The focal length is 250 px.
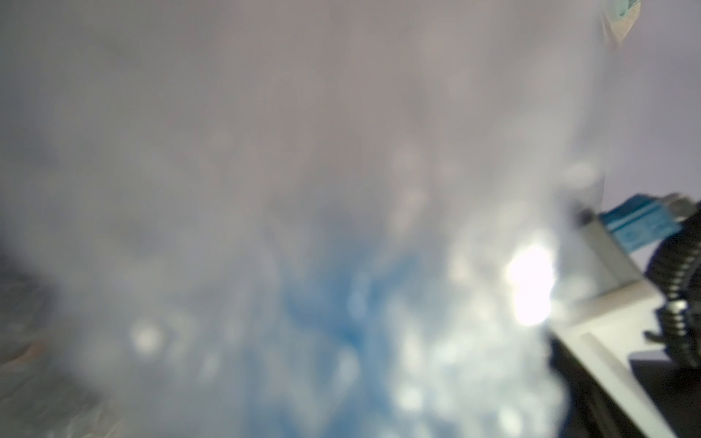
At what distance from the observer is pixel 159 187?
8.8cm

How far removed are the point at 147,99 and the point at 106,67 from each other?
0.039ft

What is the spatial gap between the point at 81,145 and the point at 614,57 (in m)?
0.568

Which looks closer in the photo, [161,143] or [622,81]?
[161,143]

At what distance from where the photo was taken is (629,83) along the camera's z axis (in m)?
0.396

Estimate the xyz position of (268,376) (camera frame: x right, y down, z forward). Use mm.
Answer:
(-41, 72, 119)

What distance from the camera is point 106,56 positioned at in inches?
2.99

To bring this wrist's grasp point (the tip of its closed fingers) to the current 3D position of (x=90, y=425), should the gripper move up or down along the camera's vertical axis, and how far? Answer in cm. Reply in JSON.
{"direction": "down", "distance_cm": 1.9}

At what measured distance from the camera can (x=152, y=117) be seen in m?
0.084

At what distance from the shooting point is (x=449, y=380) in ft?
0.578

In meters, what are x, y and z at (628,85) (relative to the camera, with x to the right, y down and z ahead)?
(0.449, -0.199, 0.397)

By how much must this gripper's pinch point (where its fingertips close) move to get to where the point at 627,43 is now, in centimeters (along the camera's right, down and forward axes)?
(40.9, -29.1, 26.9)

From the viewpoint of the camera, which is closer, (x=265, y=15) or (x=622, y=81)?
(x=265, y=15)

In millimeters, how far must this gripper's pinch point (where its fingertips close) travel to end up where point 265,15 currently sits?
131

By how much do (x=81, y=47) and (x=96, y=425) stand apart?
0.119 meters

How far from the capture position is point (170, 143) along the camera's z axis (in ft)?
0.289

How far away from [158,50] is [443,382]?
0.441ft

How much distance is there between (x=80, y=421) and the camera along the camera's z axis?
85 millimetres

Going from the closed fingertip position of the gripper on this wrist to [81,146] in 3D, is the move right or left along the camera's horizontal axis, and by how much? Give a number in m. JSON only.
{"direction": "left", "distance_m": 0.084}

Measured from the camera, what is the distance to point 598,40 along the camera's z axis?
0.309 meters

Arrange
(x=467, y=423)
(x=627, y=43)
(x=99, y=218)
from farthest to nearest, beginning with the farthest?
1. (x=627, y=43)
2. (x=99, y=218)
3. (x=467, y=423)

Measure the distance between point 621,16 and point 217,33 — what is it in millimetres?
512

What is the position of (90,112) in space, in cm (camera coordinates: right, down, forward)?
(-8.1, -3.0, 7.6)

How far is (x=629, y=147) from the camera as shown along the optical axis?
1.437 feet

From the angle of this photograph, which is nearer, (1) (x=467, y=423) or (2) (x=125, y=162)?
(1) (x=467, y=423)

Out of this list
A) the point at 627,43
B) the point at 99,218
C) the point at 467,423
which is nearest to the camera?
the point at 467,423

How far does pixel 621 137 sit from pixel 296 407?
0.610m
